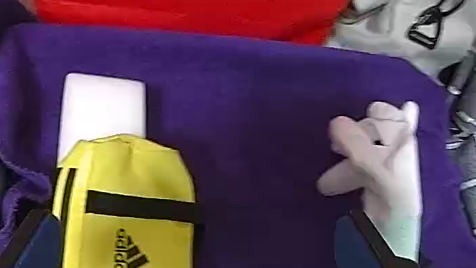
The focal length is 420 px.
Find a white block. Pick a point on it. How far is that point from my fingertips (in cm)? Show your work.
Where the fingertips would meet: pixel (197, 214), depth ≈ 13.1 cm
White block: pixel (106, 108), depth ≈ 24.3 cm
Ahead = object depth − fingertip depth = 24.3 − 13.1 = 11.2 cm
Right of the fingertips ≈ -5.3 cm
Down from the fingertips ≈ -3.3 cm
Total distance = √(ahead² + right² + down²) = √(11.2² + (-5.3)² + (-3.3)²) = 12.8 cm
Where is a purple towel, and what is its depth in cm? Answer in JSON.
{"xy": [260, 148], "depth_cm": 29.7}
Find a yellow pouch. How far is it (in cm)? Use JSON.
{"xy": [123, 245], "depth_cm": 19.2}
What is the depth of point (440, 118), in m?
0.306
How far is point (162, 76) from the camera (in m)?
0.295
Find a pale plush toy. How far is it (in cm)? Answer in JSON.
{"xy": [382, 163], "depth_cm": 24.9}
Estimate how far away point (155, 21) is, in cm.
28.2
